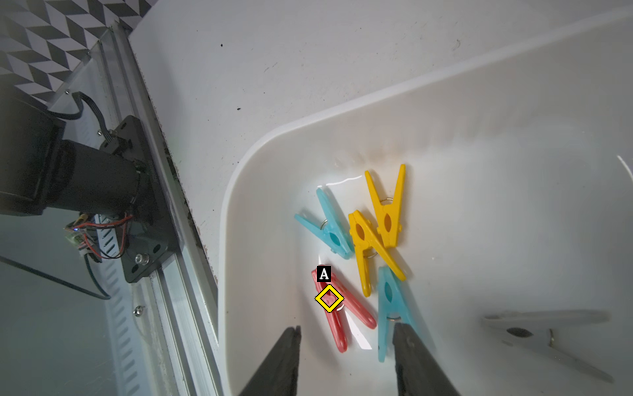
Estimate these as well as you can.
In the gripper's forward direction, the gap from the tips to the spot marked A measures 0.05 m.
